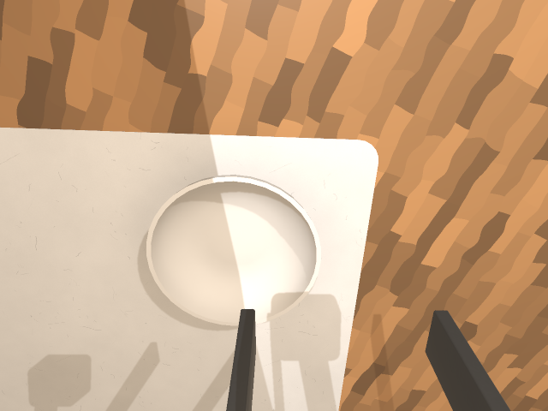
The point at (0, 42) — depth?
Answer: About 219 millimeters from the camera.
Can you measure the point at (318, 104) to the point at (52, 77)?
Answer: Around 167 millimeters.
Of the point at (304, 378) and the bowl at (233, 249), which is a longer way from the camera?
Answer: The farther one is the point at (304, 378).
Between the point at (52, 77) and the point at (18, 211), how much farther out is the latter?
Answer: Around 38 millimeters, I think.
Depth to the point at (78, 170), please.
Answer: It's roughly 252 millimeters from the lens.
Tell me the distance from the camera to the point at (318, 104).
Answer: Looks like 235 millimeters.
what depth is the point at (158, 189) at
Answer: Roughly 259 millimeters.
